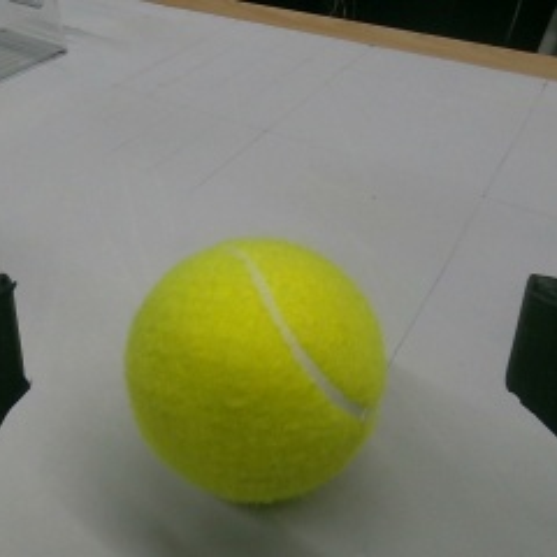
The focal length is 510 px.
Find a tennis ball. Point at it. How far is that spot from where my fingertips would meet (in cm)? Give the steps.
Where the fingertips would meet: pixel (261, 307), depth: about 11.2 cm
Tennis ball: pixel (254, 358), depth: about 10.3 cm
Ahead = object depth - fingertip depth = 10.3 - 11.2 = -0.9 cm
Right of the fingertips: about -0.2 cm
Down from the fingertips: about 1.0 cm
Straight-line distance = sqrt(ahead^2 + right^2 + down^2) = sqrt((-0.9)^2 + (-0.2)^2 + 1.0^2) = 1.4 cm
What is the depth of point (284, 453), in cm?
10.5
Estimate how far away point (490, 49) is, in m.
0.39
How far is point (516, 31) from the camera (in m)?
1.31
